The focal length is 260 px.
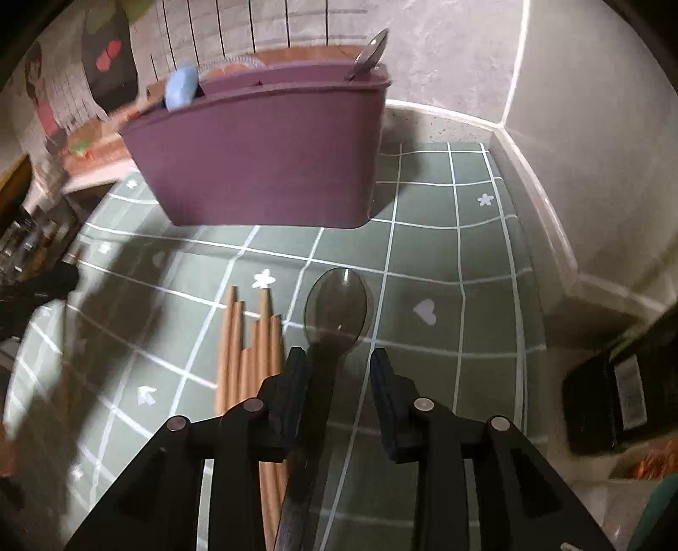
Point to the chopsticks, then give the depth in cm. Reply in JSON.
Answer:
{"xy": [250, 360], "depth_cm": 13.1}

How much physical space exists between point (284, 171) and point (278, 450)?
14.5cm

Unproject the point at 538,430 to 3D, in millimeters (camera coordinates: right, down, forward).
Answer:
(99, 71, 85)

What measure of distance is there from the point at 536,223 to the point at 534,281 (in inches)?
1.57

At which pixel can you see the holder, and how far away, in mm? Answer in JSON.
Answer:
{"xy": [263, 157], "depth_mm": 137}

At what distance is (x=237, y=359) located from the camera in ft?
0.431

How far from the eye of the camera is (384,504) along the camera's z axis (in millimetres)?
90

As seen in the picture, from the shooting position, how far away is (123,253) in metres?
0.182

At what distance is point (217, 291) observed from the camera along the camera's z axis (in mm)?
157

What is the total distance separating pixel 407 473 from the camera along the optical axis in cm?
9.9

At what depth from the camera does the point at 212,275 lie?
164mm

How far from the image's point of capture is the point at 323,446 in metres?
0.109

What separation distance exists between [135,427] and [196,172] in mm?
171

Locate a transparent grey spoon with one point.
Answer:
(336,309)

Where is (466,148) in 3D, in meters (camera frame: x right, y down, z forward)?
(0.129, -0.139, 0.211)

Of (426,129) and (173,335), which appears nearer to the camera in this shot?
(173,335)

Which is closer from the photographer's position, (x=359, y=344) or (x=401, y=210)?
(x=359, y=344)

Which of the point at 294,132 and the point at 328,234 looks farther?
the point at 328,234

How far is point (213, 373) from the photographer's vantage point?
12.8cm

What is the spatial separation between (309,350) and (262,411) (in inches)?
2.42
